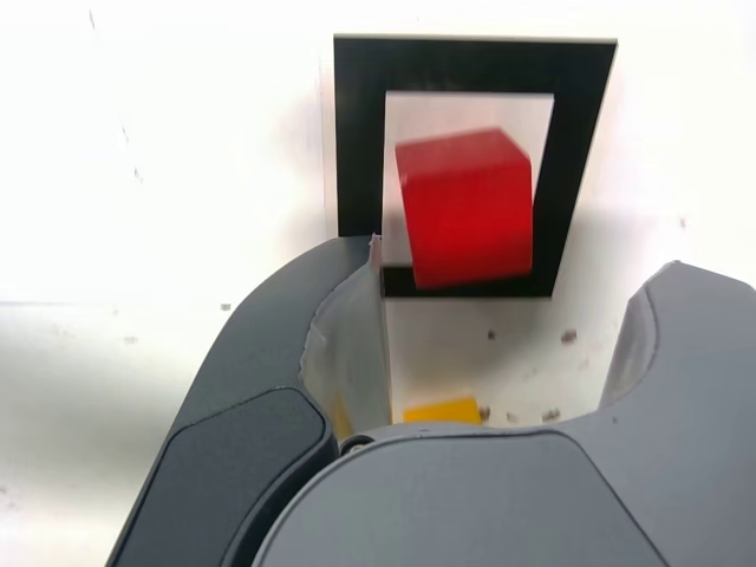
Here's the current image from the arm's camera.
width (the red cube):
4.0 cm
